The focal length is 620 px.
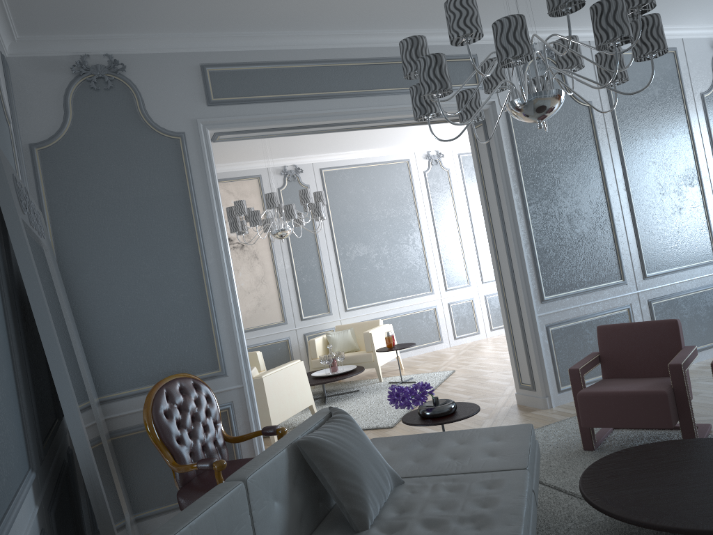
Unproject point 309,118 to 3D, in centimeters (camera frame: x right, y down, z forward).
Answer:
(-30, -88, 393)

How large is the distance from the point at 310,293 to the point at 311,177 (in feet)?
4.79

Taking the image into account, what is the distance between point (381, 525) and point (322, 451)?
0.99 ft

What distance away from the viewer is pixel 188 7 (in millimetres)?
3294

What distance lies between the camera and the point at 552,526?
2558 mm

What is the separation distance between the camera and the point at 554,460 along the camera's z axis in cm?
331

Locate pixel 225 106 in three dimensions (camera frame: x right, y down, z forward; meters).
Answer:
(-0.79, -0.91, 3.73)

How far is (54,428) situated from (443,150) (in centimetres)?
676

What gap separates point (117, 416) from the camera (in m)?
3.34

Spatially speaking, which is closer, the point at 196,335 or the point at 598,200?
the point at 196,335

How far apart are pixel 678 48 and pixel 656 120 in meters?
0.72

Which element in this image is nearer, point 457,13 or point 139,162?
point 457,13

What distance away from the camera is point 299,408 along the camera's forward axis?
502cm

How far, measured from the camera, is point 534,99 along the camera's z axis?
7.77 feet

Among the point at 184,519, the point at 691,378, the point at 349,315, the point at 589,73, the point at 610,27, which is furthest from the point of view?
the point at 349,315

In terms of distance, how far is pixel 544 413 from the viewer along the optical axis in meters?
4.29

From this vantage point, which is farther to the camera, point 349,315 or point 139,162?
point 349,315

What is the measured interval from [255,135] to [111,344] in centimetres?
157

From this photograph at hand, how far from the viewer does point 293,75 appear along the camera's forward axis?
3.91 metres

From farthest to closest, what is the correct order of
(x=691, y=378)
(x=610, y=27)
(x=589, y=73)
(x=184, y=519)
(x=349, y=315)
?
1. (x=349, y=315)
2. (x=589, y=73)
3. (x=691, y=378)
4. (x=610, y=27)
5. (x=184, y=519)

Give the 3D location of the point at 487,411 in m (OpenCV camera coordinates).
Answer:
(0.98, 1.16, 4.63)

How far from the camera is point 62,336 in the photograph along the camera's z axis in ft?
8.00

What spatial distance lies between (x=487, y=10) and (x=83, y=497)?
379 centimetres
